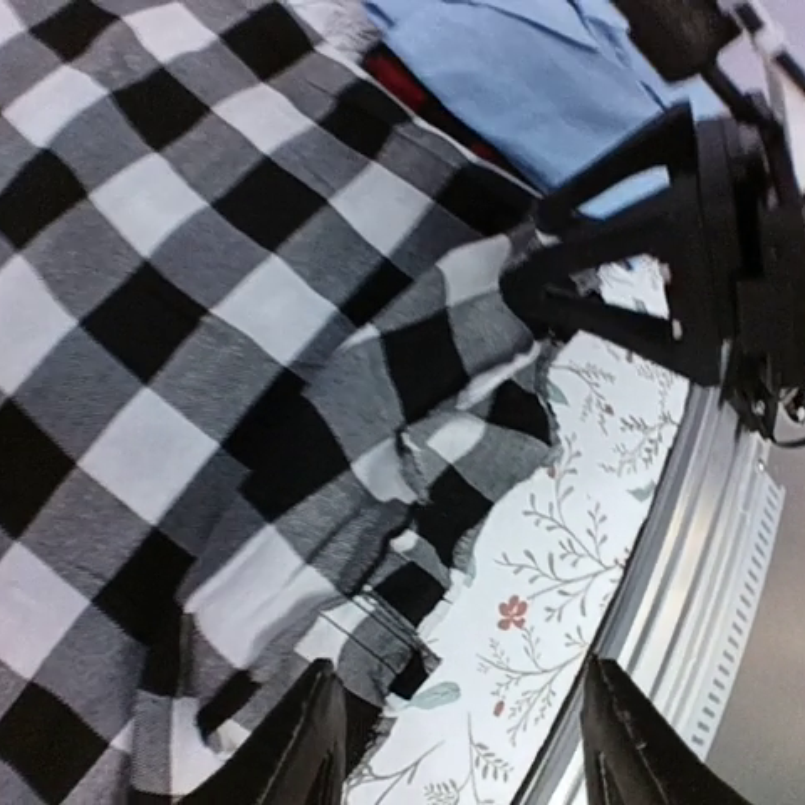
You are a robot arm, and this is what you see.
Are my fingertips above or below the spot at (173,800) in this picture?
Above.

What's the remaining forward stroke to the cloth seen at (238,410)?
Approx. 12.6 centimetres.

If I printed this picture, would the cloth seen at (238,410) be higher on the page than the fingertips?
Yes.

